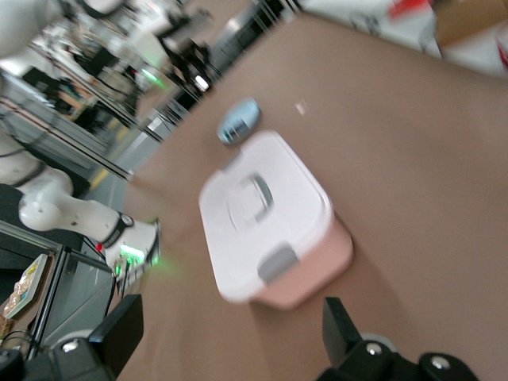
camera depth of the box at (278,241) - 0.472 m
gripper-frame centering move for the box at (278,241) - Right 0.048 m; down 0.052 m
